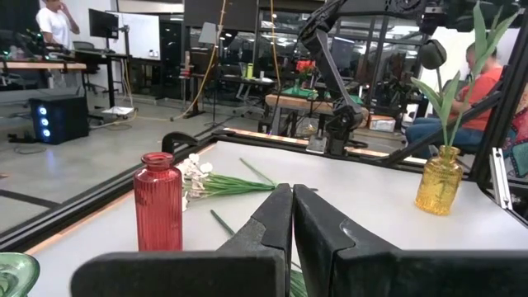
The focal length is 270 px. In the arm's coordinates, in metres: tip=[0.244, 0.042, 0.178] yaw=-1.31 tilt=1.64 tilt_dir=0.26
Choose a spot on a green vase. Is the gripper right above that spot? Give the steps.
Green vase: pixel (19, 264)
Where the gripper would land: below the image
Offset right in the image ≈ -0.132 m
Offset up in the image ≈ 0.016 m
Image right, in the arm's axes = (cos(yaw), sin(yaw)) = (cos(-1.31), sin(-1.31)) = (0.258, -0.966)
Image up, in the arm's axes = (-sin(yaw), cos(yaw)) = (0.966, 0.258)
Move = offset right × image right + offset up × image up = -0.132 × (0.258, -0.966) + 0.016 × (0.966, 0.258) = (-0.019, 0.132) m
Goal = tip + move = (0.244, 0.042) + (-0.019, 0.132) = (0.225, 0.174) m
Distance to move = √((-0.019)² + 0.132²) = 0.133 m
Lined up (within 0.02 m)? 0.133 ≥ 0.02, so no
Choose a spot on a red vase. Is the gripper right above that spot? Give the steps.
Red vase: pixel (158, 177)
Where the gripper would land: below the image
Offset right in the image ≈ -0.119 m
Offset up in the image ≈ 0.167 m
Image right, in the arm's axes = (cos(yaw), sin(yaw)) = (cos(-1.31), sin(-1.31)) = (0.258, -0.966)
Image up, in the arm's axes = (-sin(yaw), cos(yaw)) = (0.966, 0.258)
Move = offset right × image right + offset up × image up = -0.119 × (0.258, -0.966) + 0.167 × (0.966, 0.258) = (0.131, 0.158) m
Goal = tip + move = (0.244, 0.042) + (0.131, 0.158) = (0.375, 0.200) m
Distance to move = √(0.131² + 0.158²) = 0.205 m
Lined up (within 0.02 m)? 0.205 ≥ 0.02, so no
